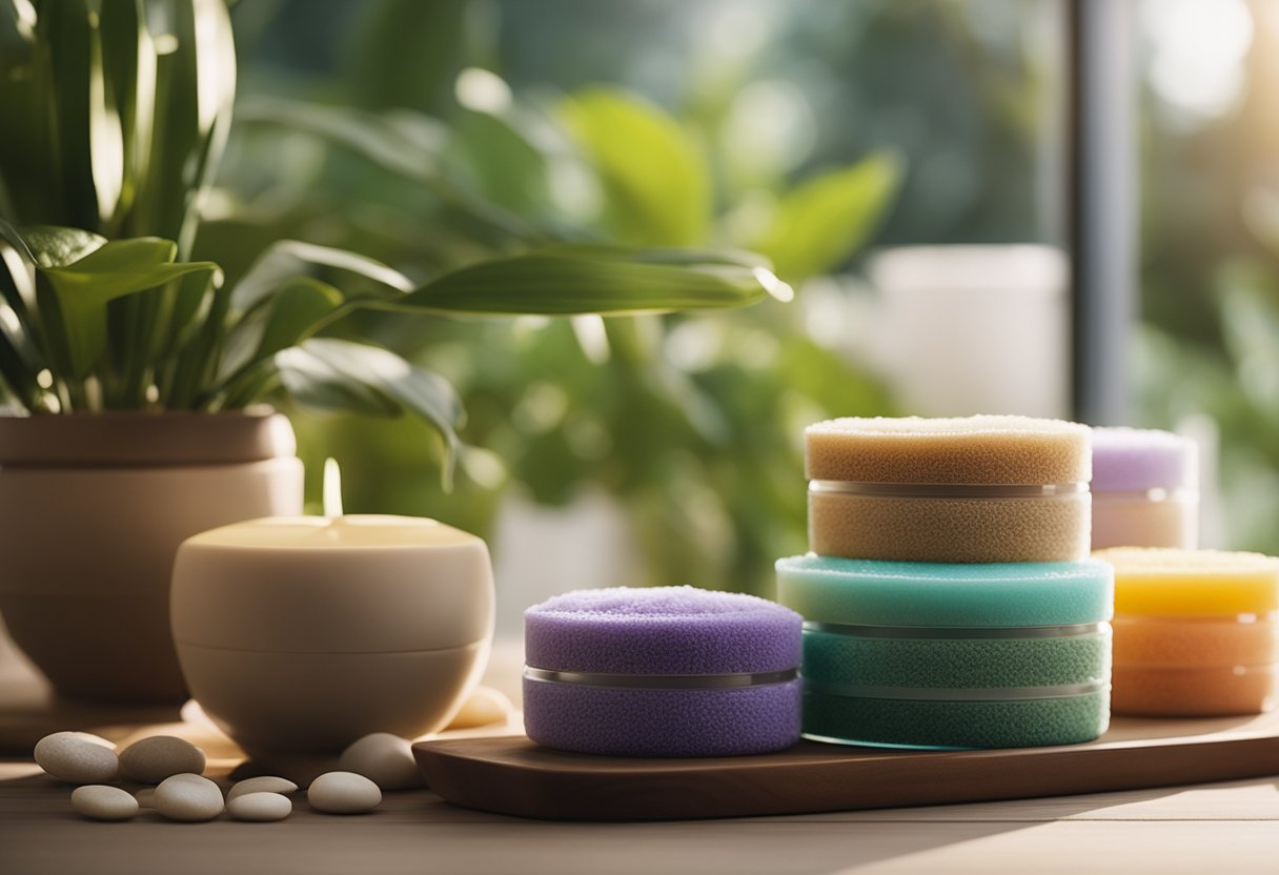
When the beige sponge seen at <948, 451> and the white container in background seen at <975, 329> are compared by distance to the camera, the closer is the beige sponge.
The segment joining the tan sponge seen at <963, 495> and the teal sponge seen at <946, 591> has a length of 3.1 cm.
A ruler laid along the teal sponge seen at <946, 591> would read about 9.7 cm.
